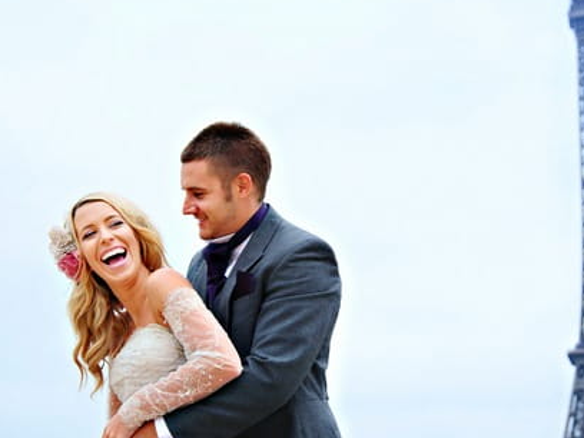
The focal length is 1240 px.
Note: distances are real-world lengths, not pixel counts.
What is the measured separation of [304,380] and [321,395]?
8cm

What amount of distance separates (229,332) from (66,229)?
60cm

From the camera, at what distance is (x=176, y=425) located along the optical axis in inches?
128

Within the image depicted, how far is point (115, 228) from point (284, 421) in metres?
0.73

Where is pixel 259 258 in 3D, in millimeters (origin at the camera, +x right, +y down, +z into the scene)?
(-91, 112, 3517)

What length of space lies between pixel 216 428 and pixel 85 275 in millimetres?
659

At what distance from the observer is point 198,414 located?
3.26 m

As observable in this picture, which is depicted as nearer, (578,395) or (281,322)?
(281,322)

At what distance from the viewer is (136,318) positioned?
11.8 ft

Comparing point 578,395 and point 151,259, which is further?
point 578,395

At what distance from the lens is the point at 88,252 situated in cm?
354

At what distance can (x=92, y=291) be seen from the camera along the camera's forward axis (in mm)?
3640

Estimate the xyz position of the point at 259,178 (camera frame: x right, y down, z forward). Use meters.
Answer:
(-0.09, -0.12, 3.56)

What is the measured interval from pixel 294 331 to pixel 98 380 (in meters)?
0.66

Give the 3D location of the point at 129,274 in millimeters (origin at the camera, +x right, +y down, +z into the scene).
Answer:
(-459, 156, 3514)

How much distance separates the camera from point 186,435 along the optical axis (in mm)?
3267

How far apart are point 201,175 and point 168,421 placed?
686mm

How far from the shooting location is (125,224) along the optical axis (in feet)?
11.7

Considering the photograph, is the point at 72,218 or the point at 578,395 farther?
the point at 578,395

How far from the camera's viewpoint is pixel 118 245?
3.51 m

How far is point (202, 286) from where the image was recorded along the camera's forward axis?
3715 mm
